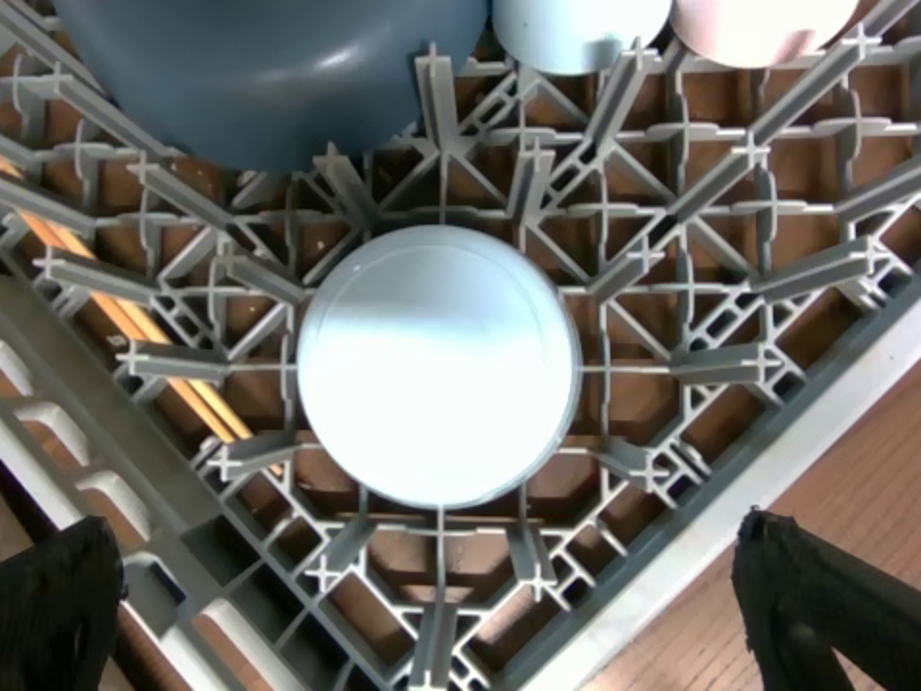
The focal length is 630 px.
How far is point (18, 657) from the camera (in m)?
0.073
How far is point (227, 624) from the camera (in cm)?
24.6
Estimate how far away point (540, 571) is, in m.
0.259
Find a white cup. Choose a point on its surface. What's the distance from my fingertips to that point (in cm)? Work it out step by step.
Where the fingertips would meet: at (413, 571), depth ≈ 9.5 cm
White cup: at (566, 37), depth ≈ 24.8 cm
Forward = object depth − fingertip depth = 24.8 − 9.5 = 15.3 cm
Right of the fingertips ≈ 6.1 cm
Down from the fingertips ≈ -15.7 cm
Straight-line distance = √(forward² + right² + down²) = √(15.3² + 6.1² + (-15.7)²) = 22.8 cm
